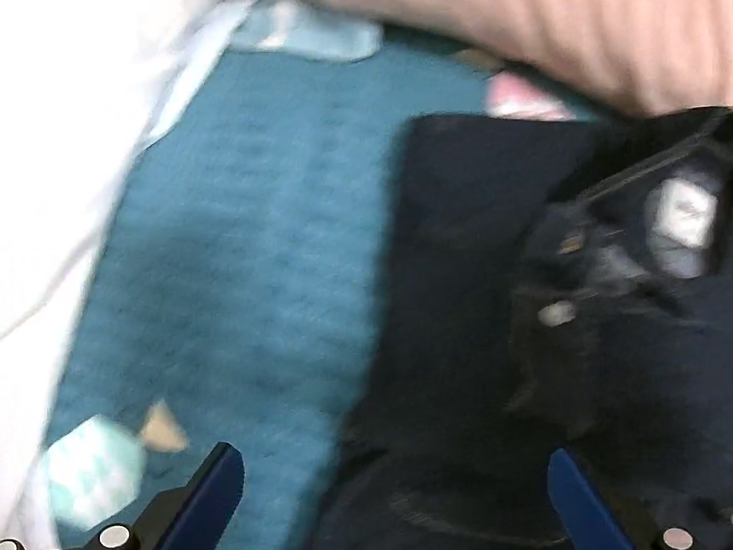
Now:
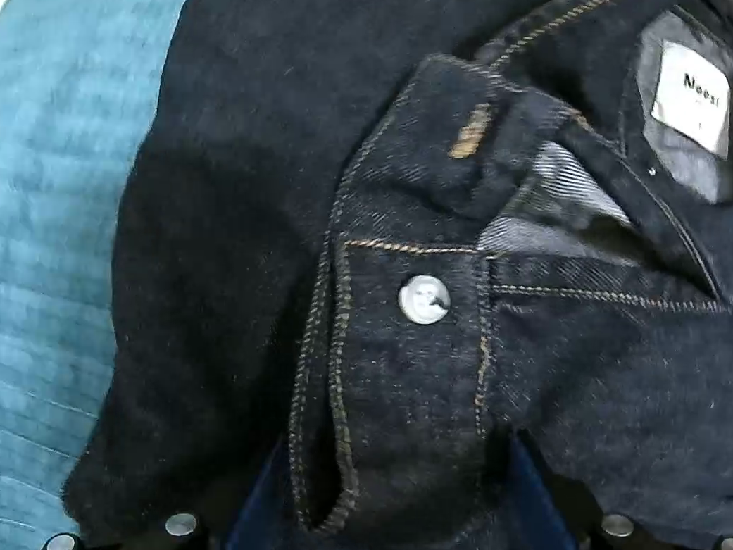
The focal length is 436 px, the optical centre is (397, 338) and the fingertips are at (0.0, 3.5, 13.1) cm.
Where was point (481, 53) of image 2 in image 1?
[574, 202]
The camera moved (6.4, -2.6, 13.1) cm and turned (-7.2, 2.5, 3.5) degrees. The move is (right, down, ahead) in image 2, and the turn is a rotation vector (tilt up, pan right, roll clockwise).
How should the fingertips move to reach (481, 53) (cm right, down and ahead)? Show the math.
Match in image 1: (574, 202)
Lens distortion: too large to triangulate
Depth ≈ 13.6 cm
Right of the camera ≈ 3.1 cm
Down from the camera ≈ -10.7 cm
From the fingertips = (right, down, depth) − fingertips = (3.1, -10.7, 13.6) − (0.0, 3.5, 13.1) = (3.1, -14.2, 0.5) cm
Between the fingers? no
